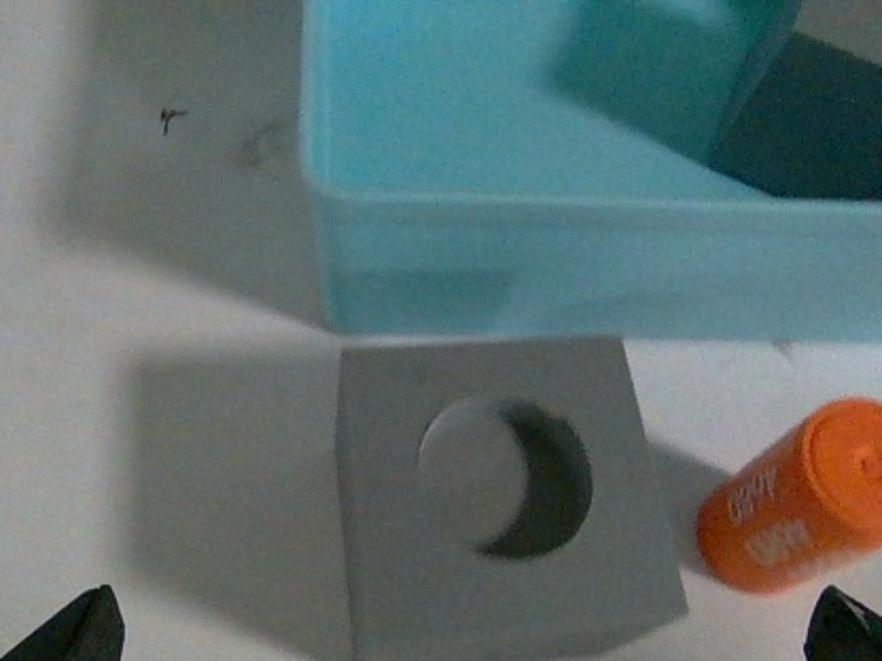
Prompt: What's the distance between the gripper's fingertips and the orange cylinder seen at (853, 481), in inches? Digits only.
Response: 8.0

Prompt: The blue box seen at (524, 62) — how much sideways and how much up or down to line up, in inches? Digits only. Positive means right and down.
Response: 2.7, -0.5

